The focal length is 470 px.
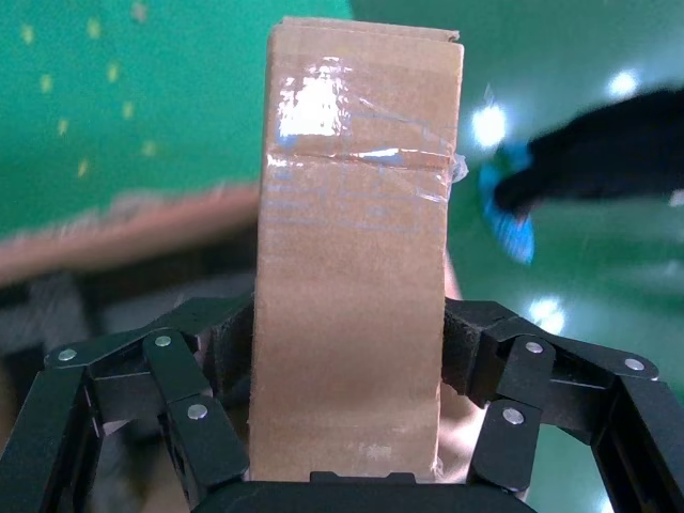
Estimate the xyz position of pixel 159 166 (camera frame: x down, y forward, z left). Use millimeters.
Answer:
(-106, 536, 215)

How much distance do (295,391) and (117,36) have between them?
1.832 feet

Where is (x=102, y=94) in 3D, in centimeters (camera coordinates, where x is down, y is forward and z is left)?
(-18.6, 51.8, 27.6)

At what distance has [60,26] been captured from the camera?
0.507 metres

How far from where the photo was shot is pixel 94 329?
1.588ft

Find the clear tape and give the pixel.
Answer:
(353, 155)

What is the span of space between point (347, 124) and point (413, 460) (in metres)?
0.093

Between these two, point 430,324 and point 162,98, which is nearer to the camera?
point 430,324

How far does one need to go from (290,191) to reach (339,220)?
0.015 m

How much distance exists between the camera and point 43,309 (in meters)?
0.462

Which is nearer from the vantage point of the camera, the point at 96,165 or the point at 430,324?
the point at 430,324

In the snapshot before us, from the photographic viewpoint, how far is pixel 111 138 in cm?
51.8

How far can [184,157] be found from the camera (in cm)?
54.7

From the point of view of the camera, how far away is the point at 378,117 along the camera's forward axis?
12.2 cm

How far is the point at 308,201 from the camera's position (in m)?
0.122

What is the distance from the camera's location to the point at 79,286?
47.8 centimetres

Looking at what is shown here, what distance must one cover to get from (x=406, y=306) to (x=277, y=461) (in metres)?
0.056
